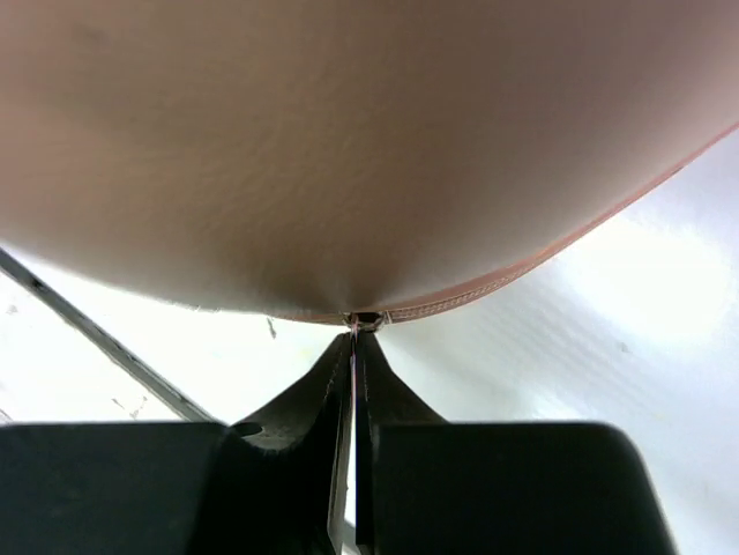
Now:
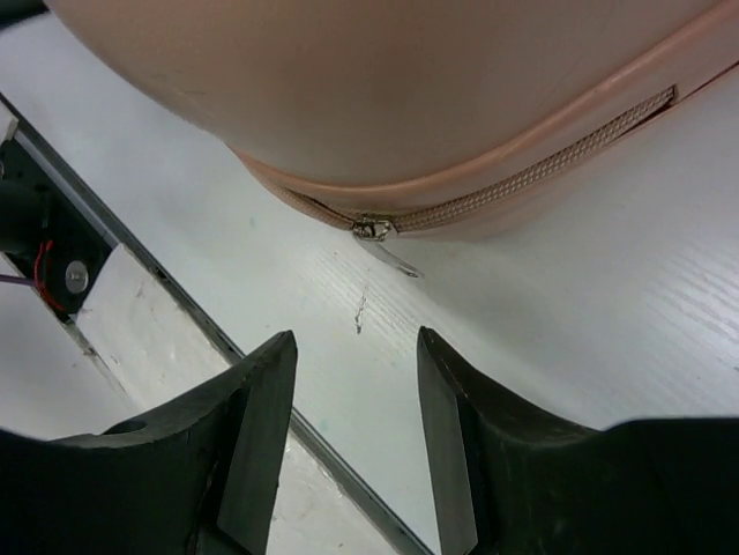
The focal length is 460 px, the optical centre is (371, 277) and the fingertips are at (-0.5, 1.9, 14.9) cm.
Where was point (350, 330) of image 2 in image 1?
[265, 333]
